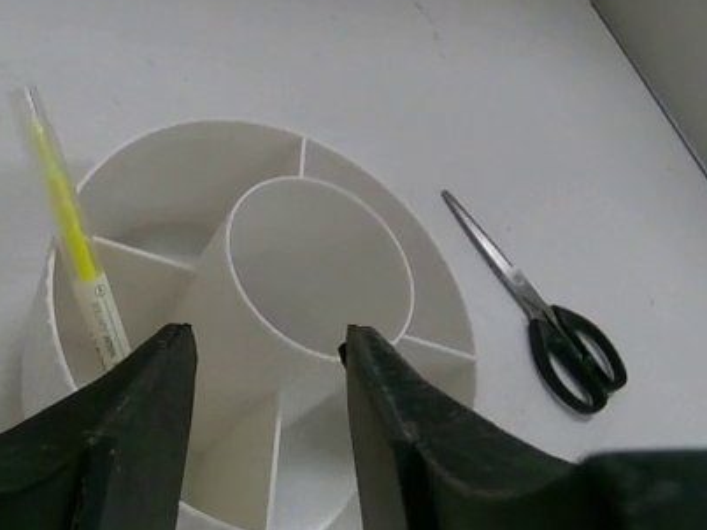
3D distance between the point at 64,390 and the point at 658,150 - 581 mm
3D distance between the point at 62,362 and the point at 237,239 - 62 mm
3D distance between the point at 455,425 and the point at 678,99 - 747 mm
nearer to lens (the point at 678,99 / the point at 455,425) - The point at 455,425
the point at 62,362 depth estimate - 169 mm
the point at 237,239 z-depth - 204 mm
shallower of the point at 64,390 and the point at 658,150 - The point at 64,390
